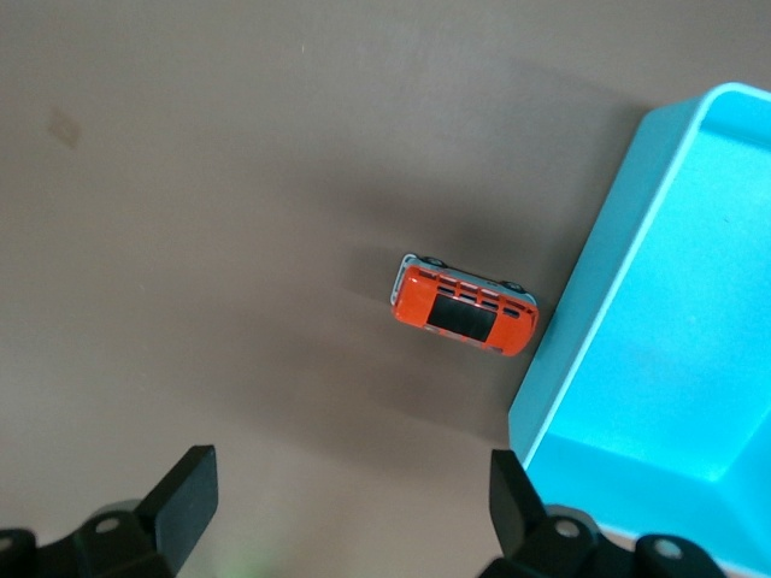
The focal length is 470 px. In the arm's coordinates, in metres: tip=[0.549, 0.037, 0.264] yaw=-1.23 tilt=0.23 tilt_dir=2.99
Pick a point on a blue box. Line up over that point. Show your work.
Blue box: at (641, 414)
Spot straight below the gripper: (400, 284)
Error right in the image: about 0.222 m
Error up in the image: about -0.142 m
Image right, in the arm's axes = (cos(yaw), sin(yaw)) = (cos(-1.23), sin(-1.23)) = (0.334, -0.942)
Image up, in the arm's axes = (-sin(yaw), cos(yaw)) = (0.942, 0.334)
Move = error right * image right + error up * image up = 0.222 * (0.334, -0.942) + (-0.142) * (0.942, 0.334) = (-0.060, -0.257) m
New position = tip + move = (0.549, 0.037) + (-0.060, -0.257) = (0.489, -0.220) m
Length of the move = sqrt((-0.060)^2 + (-0.257)^2) = 0.264 m
Already lined up (within 0.02 m)? 0.264 >= 0.02, so no
